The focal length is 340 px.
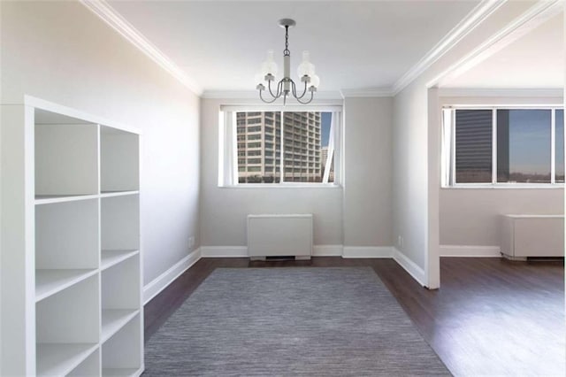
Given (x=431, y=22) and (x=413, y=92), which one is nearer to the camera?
(x=431, y=22)

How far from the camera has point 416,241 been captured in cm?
421

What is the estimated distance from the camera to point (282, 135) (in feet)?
18.0

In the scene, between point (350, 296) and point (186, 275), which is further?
point (186, 275)

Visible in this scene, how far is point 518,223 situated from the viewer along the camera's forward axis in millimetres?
4949

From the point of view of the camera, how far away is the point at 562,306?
3191mm

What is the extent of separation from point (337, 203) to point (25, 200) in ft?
15.0

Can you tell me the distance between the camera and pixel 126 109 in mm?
2998

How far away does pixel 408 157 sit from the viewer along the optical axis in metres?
4.47

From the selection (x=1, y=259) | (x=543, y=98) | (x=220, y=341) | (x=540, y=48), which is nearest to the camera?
(x=1, y=259)

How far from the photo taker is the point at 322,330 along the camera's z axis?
8.88 ft

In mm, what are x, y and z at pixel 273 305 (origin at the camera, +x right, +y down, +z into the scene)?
(-88, 1111, 3254)

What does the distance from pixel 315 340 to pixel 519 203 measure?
4430 mm

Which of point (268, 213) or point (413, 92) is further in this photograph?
point (268, 213)

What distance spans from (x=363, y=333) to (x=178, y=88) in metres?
3.46

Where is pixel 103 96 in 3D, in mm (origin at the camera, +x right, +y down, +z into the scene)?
(-1394, -716, 2656)

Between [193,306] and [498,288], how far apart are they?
3.22 metres

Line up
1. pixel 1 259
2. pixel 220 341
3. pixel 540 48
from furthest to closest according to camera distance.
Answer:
pixel 540 48 > pixel 220 341 > pixel 1 259

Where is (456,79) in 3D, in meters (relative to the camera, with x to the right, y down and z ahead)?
(2.33, -1.46, 4.59)

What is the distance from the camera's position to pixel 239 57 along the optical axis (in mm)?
3641

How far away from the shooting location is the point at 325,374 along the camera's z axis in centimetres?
209

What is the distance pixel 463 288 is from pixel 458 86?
9.50 feet

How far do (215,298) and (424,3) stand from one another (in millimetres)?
3134
